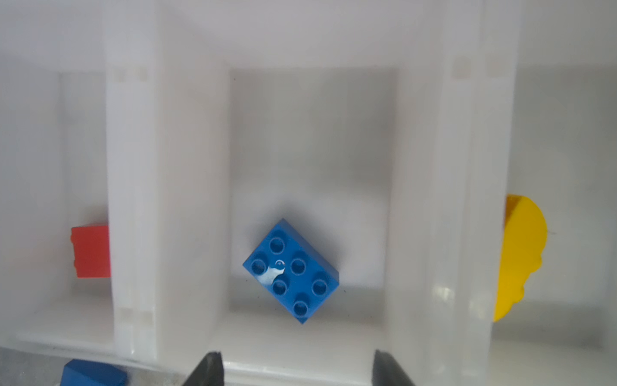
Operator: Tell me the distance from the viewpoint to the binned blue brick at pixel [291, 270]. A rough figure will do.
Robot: roughly 16 centimeters
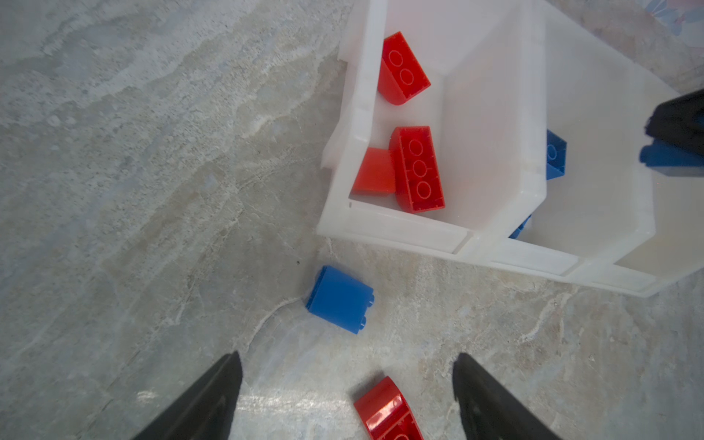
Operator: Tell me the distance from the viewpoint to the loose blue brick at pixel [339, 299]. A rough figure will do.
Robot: roughly 17 centimeters
